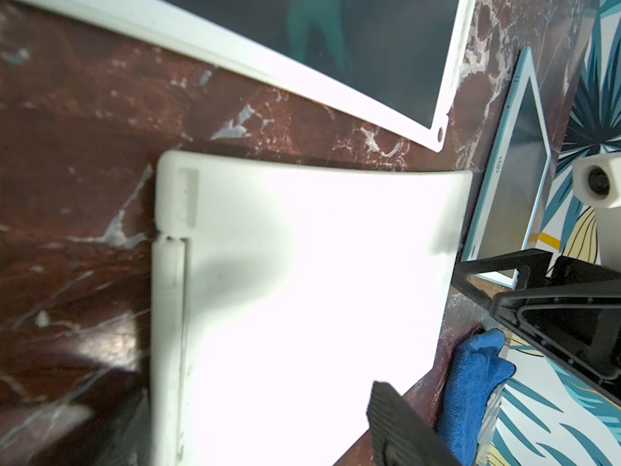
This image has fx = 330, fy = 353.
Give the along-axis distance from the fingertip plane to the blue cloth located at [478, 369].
0.176 m.

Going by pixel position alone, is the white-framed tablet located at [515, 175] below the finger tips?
No.

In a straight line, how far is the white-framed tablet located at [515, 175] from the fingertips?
0.373 m.

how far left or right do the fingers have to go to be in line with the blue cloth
0.226 m right.

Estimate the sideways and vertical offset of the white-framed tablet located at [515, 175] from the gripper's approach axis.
0.264 m right; 0.040 m down.

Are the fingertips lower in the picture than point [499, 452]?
No.

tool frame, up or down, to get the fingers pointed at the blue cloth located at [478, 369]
Down.

